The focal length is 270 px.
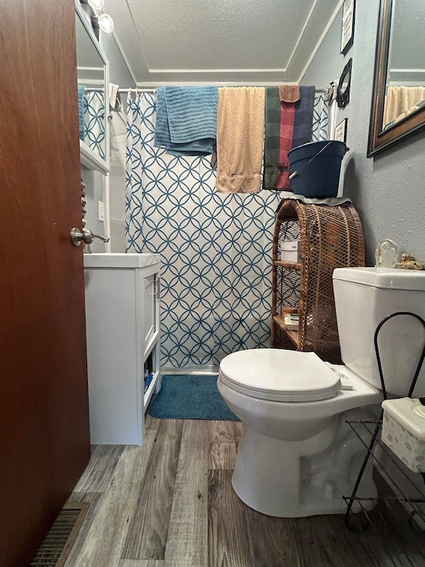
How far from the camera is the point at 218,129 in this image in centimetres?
162

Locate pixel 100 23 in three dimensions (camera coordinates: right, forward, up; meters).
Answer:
(-0.55, 1.25, 1.27)

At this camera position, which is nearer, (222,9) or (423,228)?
(423,228)

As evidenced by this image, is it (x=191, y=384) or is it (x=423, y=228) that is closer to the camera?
(x=423, y=228)

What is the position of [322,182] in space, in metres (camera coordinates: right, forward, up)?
(0.50, 1.24, 0.47)

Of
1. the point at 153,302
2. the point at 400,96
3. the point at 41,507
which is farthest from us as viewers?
the point at 153,302

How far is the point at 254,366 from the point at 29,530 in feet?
2.50

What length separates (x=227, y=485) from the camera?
1005 millimetres

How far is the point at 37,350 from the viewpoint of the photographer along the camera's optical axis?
722mm

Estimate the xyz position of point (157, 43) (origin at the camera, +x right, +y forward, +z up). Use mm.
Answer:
(-367, 1732, 1601)

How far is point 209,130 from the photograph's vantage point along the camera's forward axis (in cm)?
161

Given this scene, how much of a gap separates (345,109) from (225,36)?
96cm

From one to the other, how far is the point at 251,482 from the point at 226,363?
1.29 feet

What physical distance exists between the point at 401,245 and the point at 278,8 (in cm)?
155

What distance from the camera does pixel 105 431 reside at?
1174 mm

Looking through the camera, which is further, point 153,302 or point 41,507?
point 153,302

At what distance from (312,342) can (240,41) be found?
1.94 m

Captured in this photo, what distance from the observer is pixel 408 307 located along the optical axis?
30.7 inches

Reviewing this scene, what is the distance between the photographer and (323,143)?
1.18 meters

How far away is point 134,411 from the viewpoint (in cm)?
116

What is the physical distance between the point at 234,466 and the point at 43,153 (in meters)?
1.28

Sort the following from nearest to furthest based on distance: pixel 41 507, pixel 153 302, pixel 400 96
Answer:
pixel 41 507 < pixel 400 96 < pixel 153 302

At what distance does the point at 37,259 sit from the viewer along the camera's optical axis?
0.71 meters
